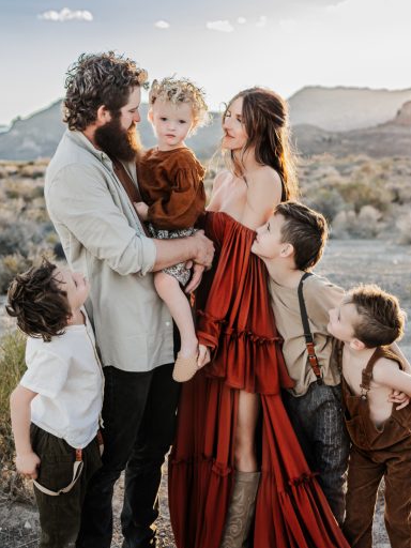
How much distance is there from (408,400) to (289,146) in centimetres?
138

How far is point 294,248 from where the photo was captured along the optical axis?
10.9 feet

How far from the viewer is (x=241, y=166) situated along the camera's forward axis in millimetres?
3693

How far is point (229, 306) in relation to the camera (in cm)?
345

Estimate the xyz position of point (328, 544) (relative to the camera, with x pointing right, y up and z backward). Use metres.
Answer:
(0.56, -1.23, -3.43)

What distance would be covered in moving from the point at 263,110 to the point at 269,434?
1.53 meters

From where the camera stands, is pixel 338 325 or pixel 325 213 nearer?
pixel 338 325

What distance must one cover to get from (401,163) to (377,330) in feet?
155

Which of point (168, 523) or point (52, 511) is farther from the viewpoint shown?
point (168, 523)

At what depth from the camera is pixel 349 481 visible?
3.62 m

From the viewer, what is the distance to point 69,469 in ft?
10.3

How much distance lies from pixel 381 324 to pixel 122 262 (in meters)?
1.14

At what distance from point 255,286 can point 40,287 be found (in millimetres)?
995

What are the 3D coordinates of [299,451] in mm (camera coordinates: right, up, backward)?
(431, -813, -3446)

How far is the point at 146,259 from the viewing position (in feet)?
10.4

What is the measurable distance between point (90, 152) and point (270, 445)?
154cm

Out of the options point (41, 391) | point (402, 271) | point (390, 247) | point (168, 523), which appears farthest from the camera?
point (390, 247)

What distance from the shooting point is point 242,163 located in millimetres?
3681

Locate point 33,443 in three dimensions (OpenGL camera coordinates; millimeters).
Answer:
(-700, -692, -3133)

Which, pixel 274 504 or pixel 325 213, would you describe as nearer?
pixel 274 504

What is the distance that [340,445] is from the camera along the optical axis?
3556 millimetres

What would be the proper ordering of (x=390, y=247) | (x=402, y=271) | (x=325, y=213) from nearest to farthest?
(x=402, y=271) < (x=390, y=247) < (x=325, y=213)

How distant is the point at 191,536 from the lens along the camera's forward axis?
3797mm
